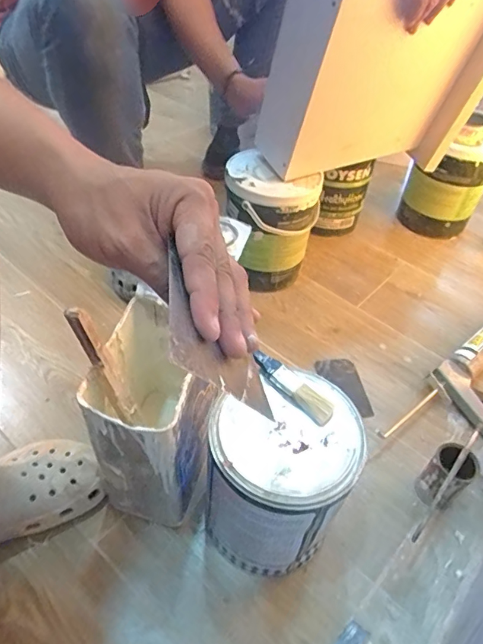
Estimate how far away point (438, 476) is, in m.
0.593
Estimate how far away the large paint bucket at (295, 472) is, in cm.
54.3
